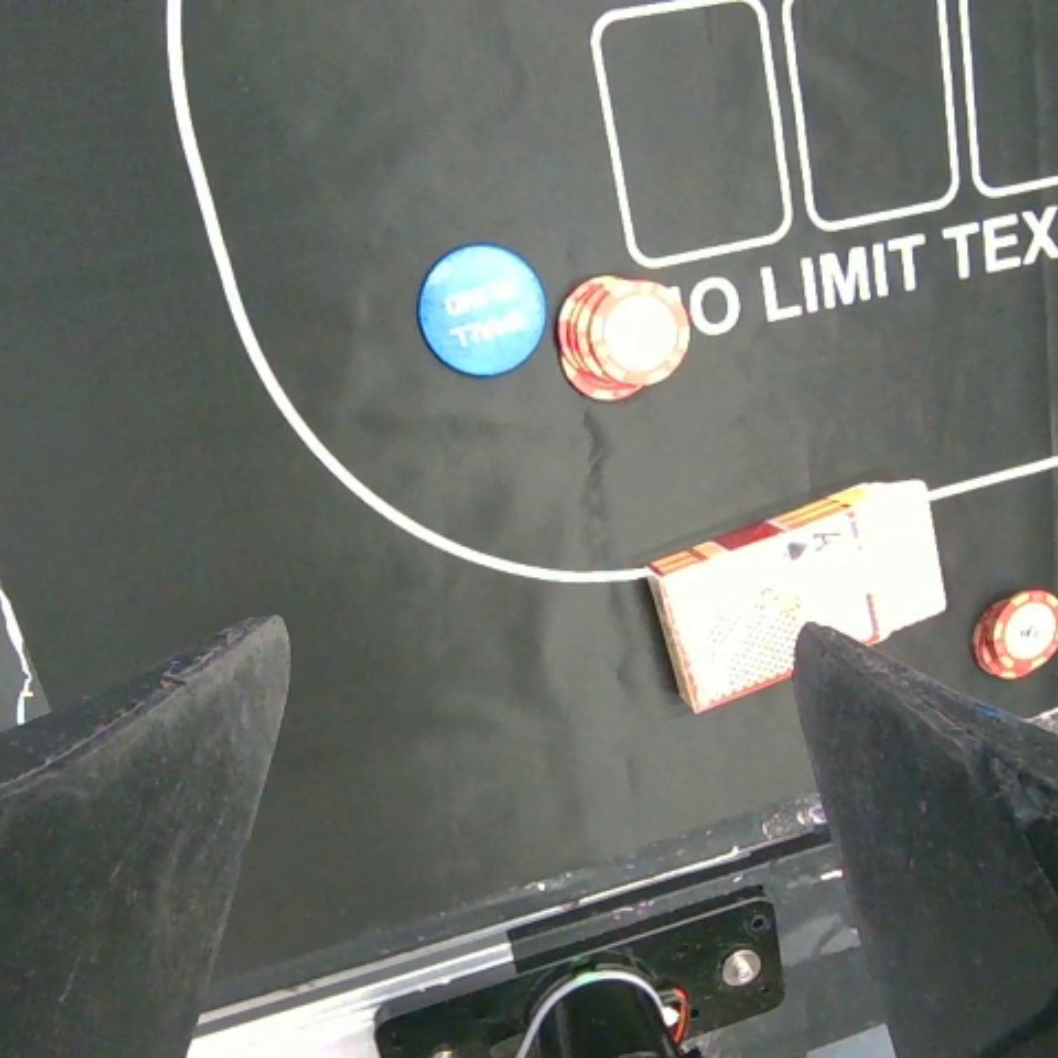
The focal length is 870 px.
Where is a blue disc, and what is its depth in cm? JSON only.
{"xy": [481, 298], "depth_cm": 32.9}
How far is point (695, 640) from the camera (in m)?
0.363
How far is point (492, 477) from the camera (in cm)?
35.1
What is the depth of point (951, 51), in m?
0.353
